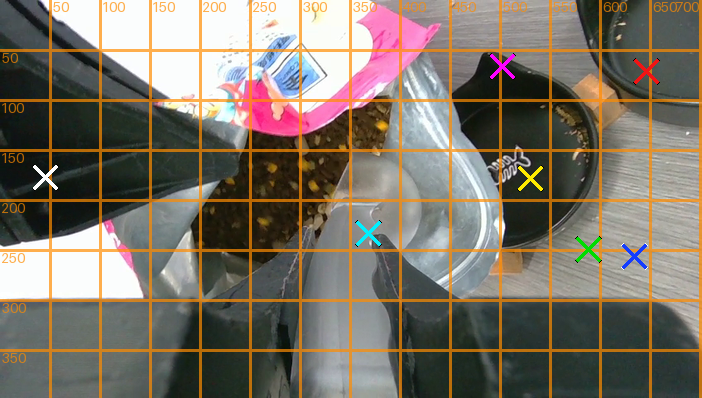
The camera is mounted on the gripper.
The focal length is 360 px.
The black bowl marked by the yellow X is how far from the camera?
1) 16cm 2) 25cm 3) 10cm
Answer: 2)
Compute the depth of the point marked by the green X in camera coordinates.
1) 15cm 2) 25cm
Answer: 2)
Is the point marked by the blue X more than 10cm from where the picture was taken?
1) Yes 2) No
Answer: 1)
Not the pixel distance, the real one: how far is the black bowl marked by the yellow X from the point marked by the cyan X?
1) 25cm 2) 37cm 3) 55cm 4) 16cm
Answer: 4)
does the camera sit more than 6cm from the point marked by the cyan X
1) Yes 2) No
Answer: 1)
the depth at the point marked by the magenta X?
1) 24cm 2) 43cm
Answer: 1)
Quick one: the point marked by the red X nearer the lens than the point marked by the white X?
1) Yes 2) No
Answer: 2)
